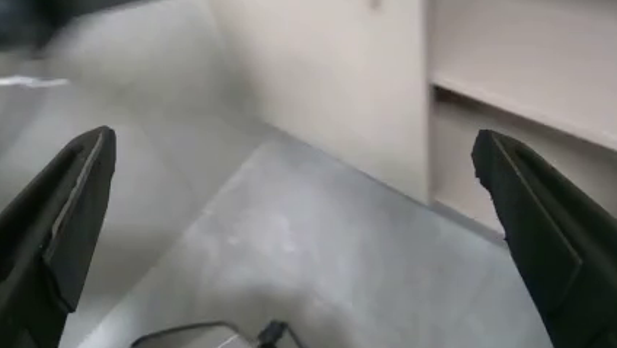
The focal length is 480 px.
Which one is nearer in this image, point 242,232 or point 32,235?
point 32,235

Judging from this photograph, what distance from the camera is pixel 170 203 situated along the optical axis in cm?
98.5

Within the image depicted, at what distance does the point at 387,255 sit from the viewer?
92.5cm

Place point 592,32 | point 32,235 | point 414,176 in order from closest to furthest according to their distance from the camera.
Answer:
1. point 32,235
2. point 592,32
3. point 414,176

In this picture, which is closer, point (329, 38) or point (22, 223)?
point (22, 223)

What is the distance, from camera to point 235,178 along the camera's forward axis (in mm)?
1096

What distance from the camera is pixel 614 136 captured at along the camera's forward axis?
1.677 ft

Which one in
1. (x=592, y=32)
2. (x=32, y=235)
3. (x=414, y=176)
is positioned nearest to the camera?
(x=32, y=235)

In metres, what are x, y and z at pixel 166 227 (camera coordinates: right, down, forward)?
(-0.308, 0.116, 1.015)

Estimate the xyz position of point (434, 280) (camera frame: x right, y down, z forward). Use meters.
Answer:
(0.220, 0.188, 0.882)

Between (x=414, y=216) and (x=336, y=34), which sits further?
(x=414, y=216)

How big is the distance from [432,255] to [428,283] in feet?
0.173

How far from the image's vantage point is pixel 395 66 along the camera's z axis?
1.991ft

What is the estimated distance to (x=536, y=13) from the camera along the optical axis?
24.69 inches

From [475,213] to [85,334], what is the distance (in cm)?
81.3

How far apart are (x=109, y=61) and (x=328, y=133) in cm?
39.9

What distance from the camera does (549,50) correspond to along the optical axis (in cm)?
59.1

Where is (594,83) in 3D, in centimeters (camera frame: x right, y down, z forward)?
(31.4, -10.1, 55.3)

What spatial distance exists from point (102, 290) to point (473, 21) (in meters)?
0.839

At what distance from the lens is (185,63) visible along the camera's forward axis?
0.832 meters

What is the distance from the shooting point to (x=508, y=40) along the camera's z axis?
61.2 cm

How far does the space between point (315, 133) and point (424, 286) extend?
0.340 metres

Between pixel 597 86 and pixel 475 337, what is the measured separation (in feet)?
1.491
